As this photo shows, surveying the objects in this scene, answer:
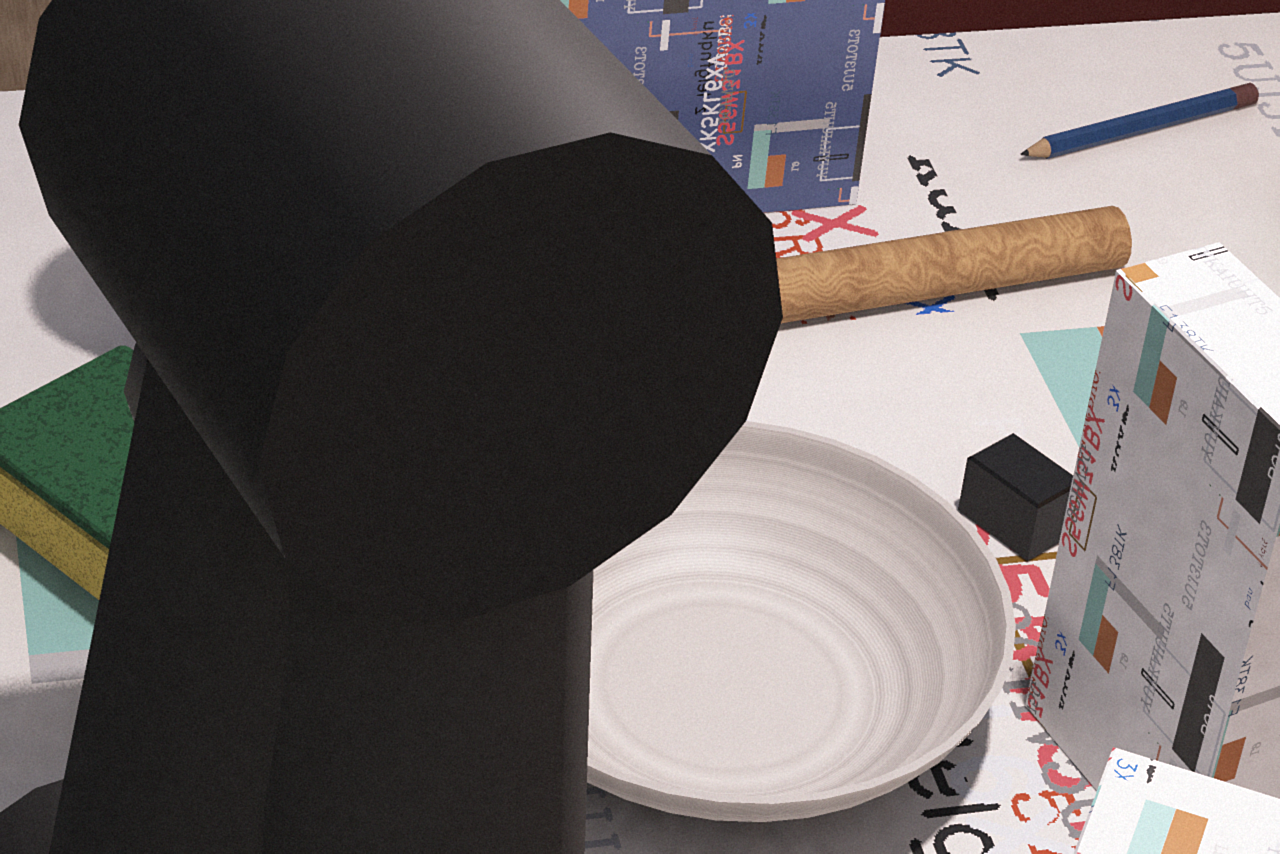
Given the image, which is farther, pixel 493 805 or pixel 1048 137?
pixel 1048 137

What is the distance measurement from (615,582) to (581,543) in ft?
1.707

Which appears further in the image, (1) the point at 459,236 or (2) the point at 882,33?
(2) the point at 882,33

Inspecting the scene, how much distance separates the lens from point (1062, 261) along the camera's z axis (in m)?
1.204

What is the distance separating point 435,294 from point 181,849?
0.175 meters

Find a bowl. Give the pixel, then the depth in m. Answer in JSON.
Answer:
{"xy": [792, 636], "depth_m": 1.040}

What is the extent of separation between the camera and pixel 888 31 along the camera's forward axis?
8.491 ft

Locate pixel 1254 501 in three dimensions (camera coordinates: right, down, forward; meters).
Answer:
(0.176, 0.021, 0.878)

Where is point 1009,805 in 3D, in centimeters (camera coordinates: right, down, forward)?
(12.0, 12.3, 99.1)

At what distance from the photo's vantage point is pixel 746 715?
1009 millimetres

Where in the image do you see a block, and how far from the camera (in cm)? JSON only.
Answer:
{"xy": [1016, 495], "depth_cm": 107.4}

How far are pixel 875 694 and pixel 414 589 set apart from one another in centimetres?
52.1

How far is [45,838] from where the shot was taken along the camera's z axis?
70.9 cm

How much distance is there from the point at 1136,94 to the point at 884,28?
1.269 m

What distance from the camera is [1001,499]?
3.549 ft

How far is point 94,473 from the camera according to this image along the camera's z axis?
103.4cm

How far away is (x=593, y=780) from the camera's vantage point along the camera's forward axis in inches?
36.97

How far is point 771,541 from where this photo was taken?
1.063 metres

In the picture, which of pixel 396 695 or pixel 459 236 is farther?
pixel 396 695
